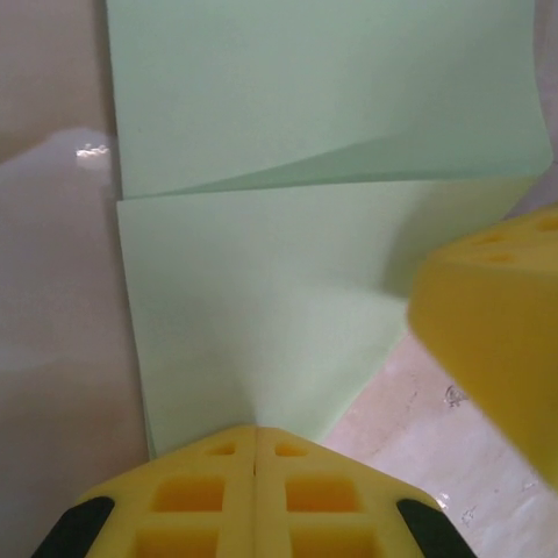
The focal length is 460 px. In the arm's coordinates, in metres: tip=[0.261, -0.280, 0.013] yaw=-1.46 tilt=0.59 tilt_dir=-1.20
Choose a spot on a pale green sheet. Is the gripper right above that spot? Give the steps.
Pale green sheet: pixel (394, 107)
Going straight down, the gripper lands at: (251, 445)
Offset right in the picture ~ 0.033 m
Offset up in the picture ~ 0.067 m
Picture right, in the arm's axes = (cos(yaw), sin(yaw)) = (cos(-1.46), sin(-1.46)) = (0.111, -0.994)
Picture up, in the arm's axes = (-sin(yaw), cos(yaw)) = (0.994, 0.111)
Move = offset right * picture right + offset up * picture up = 0.033 * (0.111, -0.994) + 0.067 * (0.994, 0.111) = (0.070, -0.025) m
Target = tip + move = (0.261, -0.280) + (0.070, -0.025) = (0.331, -0.305) m
Length of the move = sqrt(0.070**2 + (-0.025)**2) = 0.074 m
Lined up (within 0.02 m)? 0.074 >= 0.02, so no
